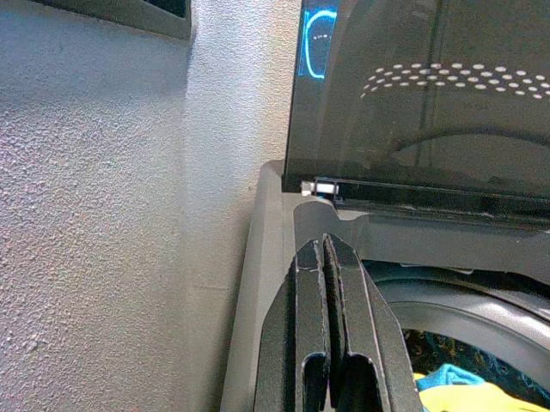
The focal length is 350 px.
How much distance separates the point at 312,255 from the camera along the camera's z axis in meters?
0.094

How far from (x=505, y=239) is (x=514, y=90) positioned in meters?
0.177

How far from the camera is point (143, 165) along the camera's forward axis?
0.359 metres

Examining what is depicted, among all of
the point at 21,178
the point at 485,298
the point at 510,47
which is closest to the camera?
the point at 21,178

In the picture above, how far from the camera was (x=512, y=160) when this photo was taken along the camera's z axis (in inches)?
16.67

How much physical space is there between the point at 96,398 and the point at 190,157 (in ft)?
1.196

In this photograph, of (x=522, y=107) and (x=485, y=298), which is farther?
(x=485, y=298)

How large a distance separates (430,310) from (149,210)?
1.344 ft

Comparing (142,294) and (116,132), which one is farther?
(142,294)

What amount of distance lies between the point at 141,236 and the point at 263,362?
12.96 inches

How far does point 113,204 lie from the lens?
29.3 cm

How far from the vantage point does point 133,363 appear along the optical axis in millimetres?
365

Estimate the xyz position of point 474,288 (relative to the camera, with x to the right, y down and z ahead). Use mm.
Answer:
(280, 122, 490)

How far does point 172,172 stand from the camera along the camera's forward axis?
47.7 centimetres

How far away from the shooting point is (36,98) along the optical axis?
0.186m

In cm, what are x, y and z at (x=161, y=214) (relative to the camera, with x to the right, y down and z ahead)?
(-14.7, 1.4, 43.8)

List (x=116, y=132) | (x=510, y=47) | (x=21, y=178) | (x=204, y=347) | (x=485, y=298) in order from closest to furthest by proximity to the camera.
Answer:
(x=21, y=178) < (x=116, y=132) < (x=510, y=47) < (x=485, y=298) < (x=204, y=347)

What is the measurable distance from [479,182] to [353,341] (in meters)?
0.440

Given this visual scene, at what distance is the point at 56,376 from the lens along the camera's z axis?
22.2 centimetres

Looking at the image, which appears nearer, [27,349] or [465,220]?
[27,349]

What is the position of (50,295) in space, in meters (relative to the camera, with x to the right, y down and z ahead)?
(-0.141, 0.057, 0.212)

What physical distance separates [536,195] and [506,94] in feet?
0.464

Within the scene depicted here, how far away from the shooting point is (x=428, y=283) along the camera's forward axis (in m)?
0.494
